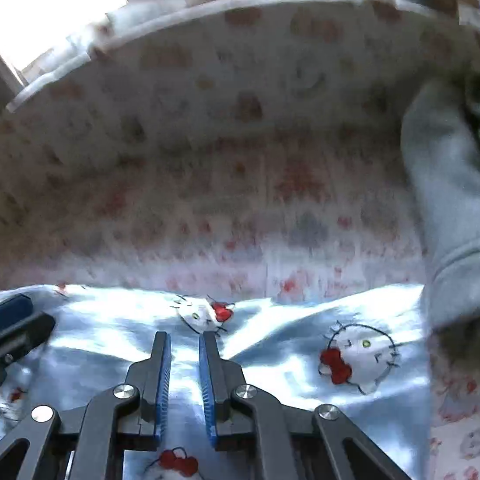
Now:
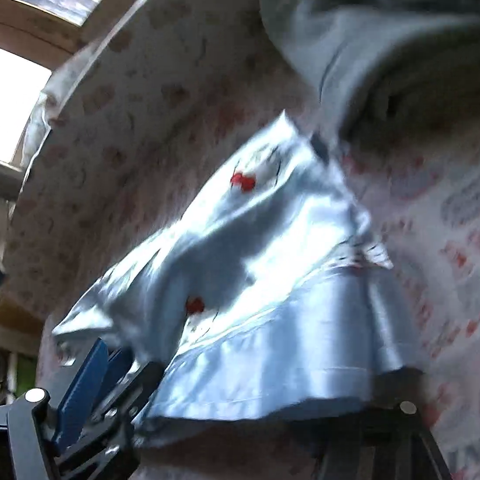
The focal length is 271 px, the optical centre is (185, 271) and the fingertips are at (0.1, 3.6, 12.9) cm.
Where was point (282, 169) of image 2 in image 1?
[391, 376]
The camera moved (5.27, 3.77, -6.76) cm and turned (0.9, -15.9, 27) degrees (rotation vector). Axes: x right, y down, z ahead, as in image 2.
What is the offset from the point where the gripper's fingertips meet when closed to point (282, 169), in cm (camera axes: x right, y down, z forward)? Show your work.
In image 1: (391, 376)
Lens distortion: too large to triangulate
Depth ≈ 11.8 cm
Right of the camera ≈ 4.7 cm
Down from the camera ≈ -5.0 cm
From the fingertips = (right, down, depth) - fingertips = (4.7, -5.0, 11.8) - (0.1, 3.6, 12.9) = (4.6, -8.6, -1.1) cm
Between the fingers? no
